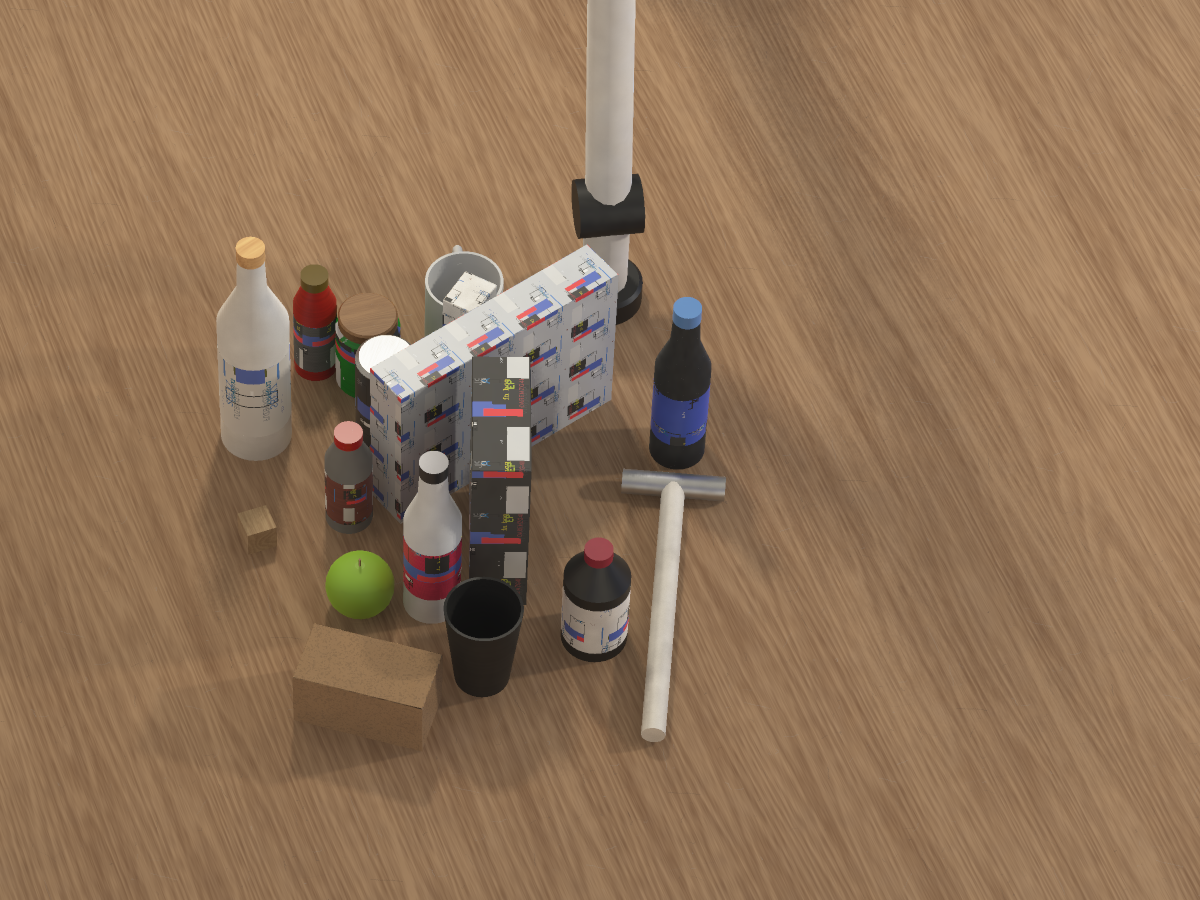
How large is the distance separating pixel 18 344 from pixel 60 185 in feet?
0.774

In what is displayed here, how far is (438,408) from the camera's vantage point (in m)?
4.874

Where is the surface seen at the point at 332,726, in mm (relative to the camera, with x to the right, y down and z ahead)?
(-273, 282, 4801)

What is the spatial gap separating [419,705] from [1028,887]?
638mm

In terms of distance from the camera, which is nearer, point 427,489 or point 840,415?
point 427,489

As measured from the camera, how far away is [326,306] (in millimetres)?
5014

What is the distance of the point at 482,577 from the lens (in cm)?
479.4

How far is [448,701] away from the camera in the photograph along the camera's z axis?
15.859 ft

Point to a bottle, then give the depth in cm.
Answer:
(431, 542), 478.9 cm

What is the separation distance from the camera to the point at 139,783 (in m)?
4.756

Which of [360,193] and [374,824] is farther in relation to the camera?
[360,193]

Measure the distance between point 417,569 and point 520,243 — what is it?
544mm

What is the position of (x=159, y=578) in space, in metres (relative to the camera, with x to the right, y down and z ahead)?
(-0.461, 0.134, 4.920)

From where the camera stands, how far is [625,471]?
16.401 feet

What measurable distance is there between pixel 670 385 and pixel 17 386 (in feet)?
2.354

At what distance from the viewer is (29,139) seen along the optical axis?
530.4 centimetres

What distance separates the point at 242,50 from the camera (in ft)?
17.726
